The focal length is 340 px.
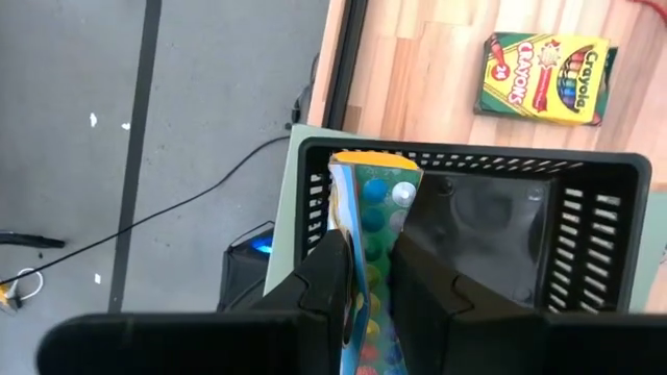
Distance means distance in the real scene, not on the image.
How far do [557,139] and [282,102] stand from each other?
1070 millimetres

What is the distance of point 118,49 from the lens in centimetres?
140.3

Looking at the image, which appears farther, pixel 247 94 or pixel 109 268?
pixel 109 268

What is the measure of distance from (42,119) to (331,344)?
6.591ft

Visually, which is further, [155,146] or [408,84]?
[155,146]

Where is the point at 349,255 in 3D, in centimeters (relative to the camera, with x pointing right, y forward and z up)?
(0.4, 9.2, -1.8)

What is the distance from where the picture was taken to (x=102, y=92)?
4.722ft

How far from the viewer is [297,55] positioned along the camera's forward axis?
49.00 inches

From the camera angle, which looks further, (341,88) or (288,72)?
(288,72)

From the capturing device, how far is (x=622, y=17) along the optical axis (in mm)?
306

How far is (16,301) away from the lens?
1667 mm

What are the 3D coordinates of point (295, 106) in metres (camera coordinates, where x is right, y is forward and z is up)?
(-0.152, 1.258, 0.312)

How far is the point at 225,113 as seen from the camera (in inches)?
52.18

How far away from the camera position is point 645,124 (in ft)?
1.02

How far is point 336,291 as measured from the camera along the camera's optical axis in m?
0.07

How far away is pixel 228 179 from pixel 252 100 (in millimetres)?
326

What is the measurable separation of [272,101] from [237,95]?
15.0 centimetres

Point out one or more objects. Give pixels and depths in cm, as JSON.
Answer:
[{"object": "yellow-and-green crayon box", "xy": [370, 223], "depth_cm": 9.1}]
